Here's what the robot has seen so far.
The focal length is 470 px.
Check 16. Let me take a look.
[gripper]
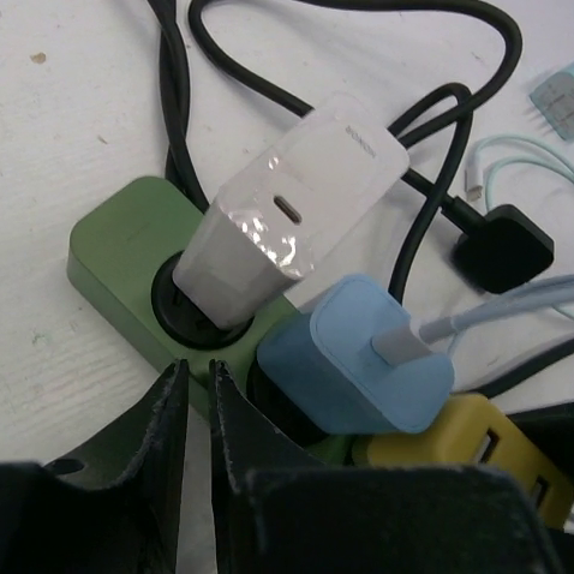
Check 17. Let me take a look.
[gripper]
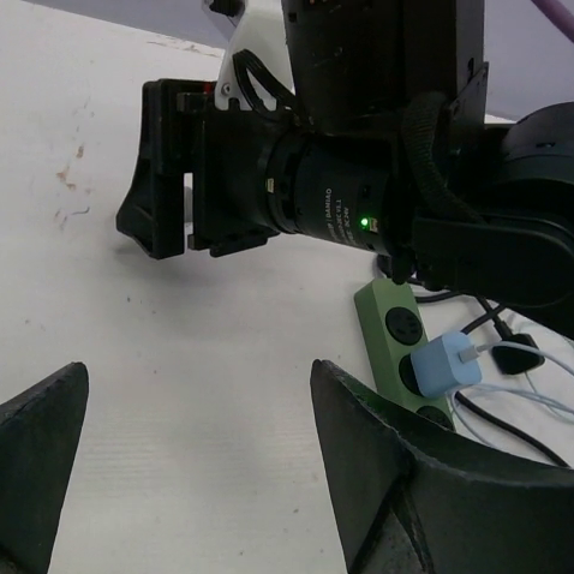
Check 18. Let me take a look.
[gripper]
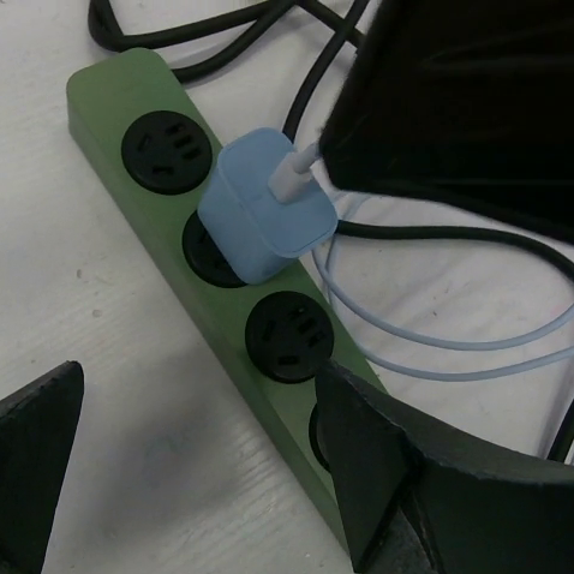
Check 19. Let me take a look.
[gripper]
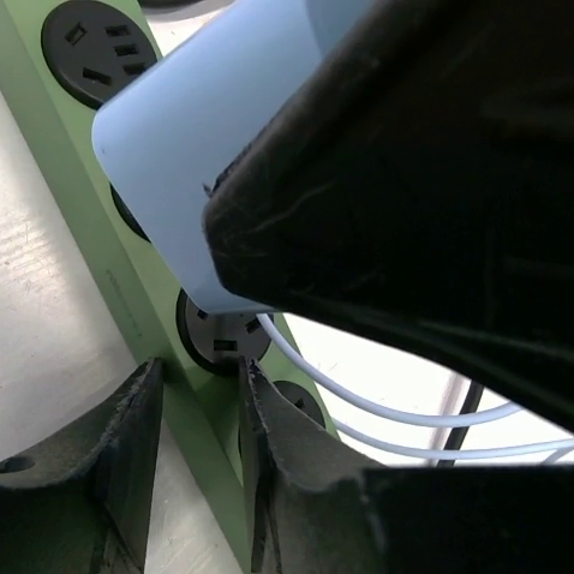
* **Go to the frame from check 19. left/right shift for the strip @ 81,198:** 3.5 centimeters left
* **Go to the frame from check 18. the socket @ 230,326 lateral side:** right
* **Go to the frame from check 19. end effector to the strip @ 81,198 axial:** 3.2 centimeters
